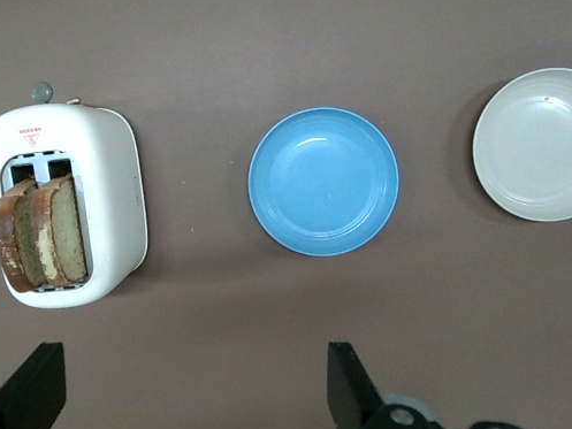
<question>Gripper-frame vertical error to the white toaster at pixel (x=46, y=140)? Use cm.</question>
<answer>up 8.0 cm</answer>
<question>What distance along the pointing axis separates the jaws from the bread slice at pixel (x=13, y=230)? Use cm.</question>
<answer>~25.4 cm</answer>
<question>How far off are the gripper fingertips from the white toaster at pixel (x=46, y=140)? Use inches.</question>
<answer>~14.4 in</answer>
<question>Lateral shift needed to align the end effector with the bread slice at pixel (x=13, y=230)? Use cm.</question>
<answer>left 19.1 cm</answer>
